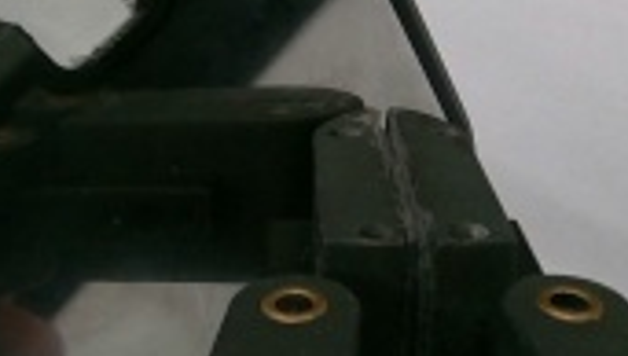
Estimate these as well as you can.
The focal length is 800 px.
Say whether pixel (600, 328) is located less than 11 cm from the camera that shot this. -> Yes.
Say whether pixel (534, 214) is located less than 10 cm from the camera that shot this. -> No.
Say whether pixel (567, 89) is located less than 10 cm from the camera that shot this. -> No.
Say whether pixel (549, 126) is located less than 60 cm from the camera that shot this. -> Yes.
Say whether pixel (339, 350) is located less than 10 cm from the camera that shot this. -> Yes.
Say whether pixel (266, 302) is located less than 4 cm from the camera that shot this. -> No.
